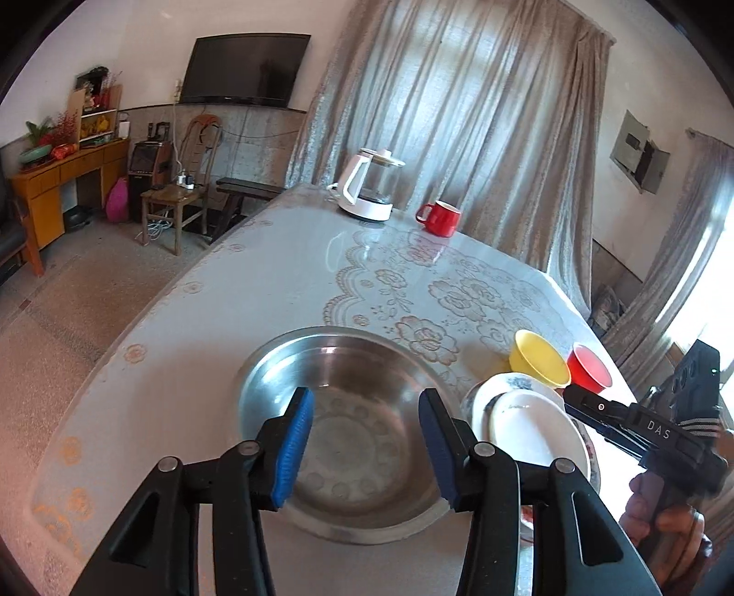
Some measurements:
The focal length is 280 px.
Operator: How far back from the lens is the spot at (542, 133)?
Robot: roughly 128.3 centimetres
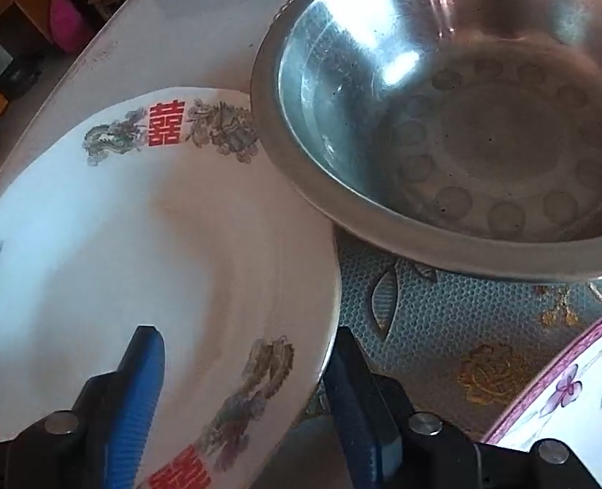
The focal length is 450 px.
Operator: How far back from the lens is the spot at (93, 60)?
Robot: roughly 33.1 centimetres
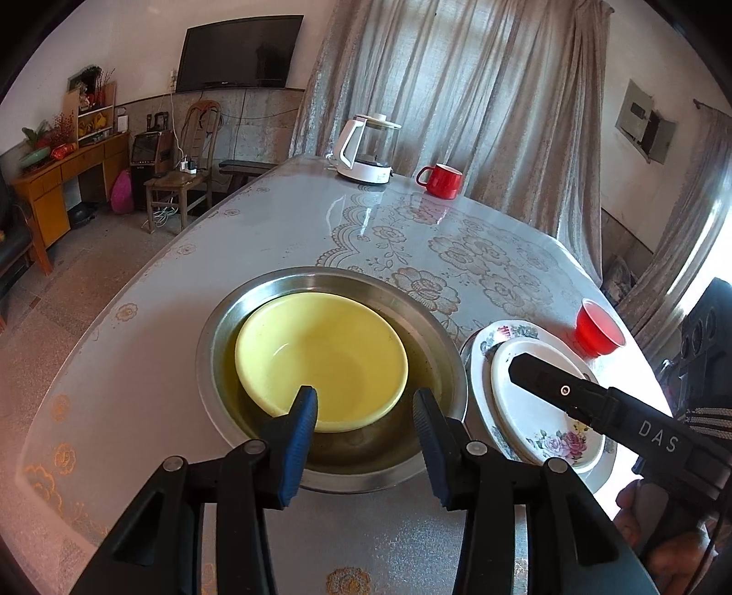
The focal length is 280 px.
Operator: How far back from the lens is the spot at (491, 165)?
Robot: roughly 155.8 centimetres
